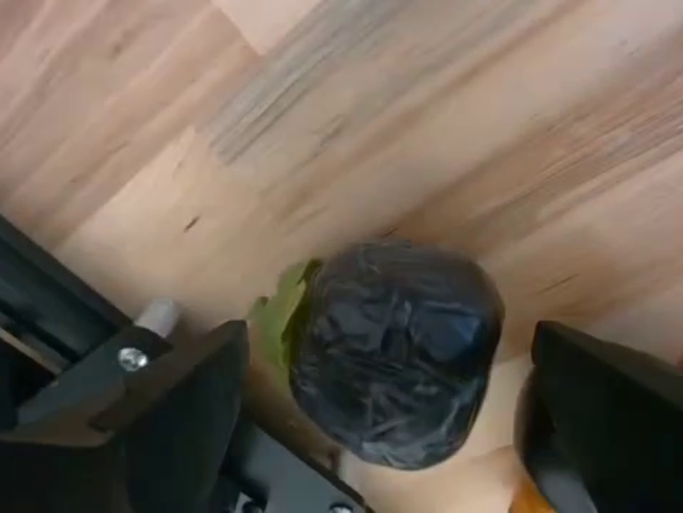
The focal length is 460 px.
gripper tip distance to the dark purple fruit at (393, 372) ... 0.008 meters
